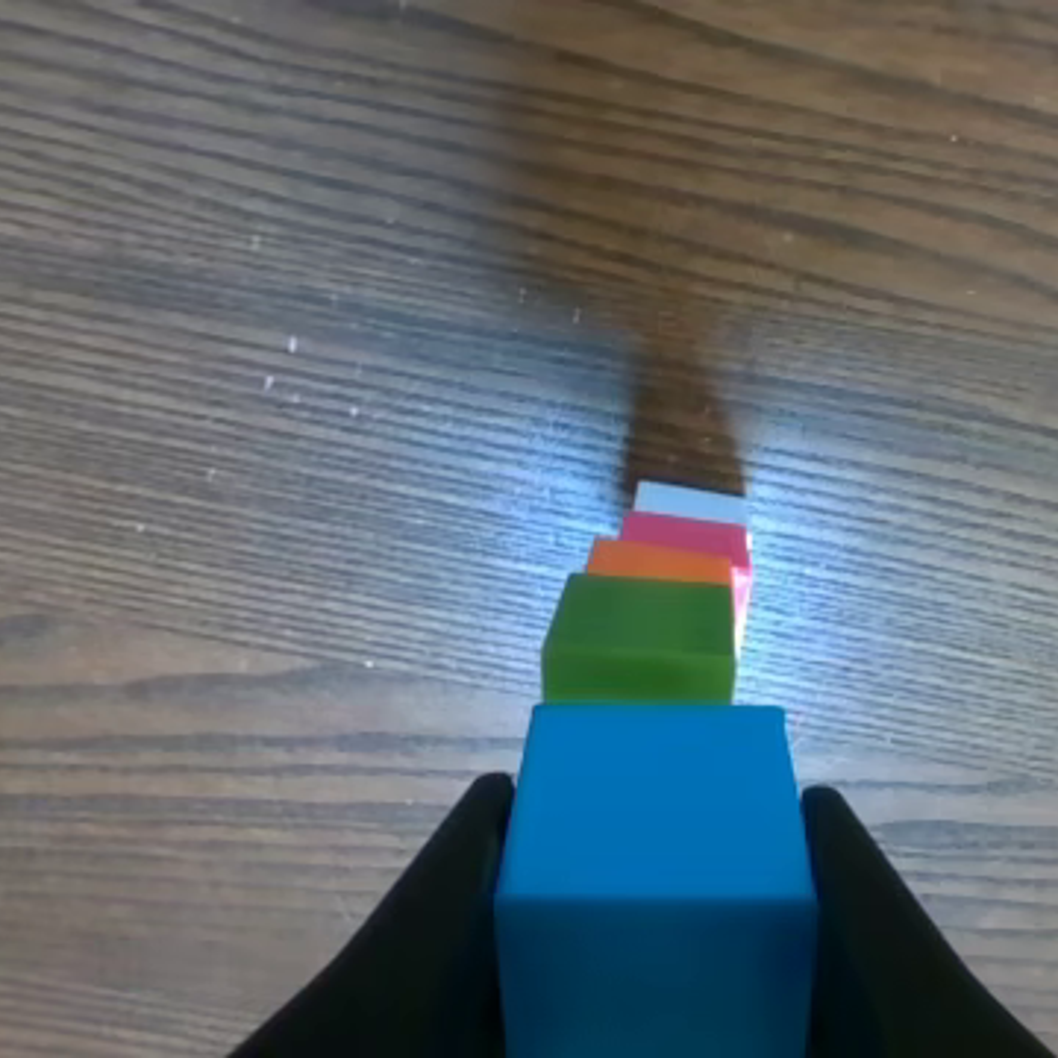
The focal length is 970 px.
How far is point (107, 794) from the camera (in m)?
0.26
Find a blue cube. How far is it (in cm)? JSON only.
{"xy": [653, 891], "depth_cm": 7.7}
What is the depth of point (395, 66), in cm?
19.9
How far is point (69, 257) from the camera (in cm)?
21.3
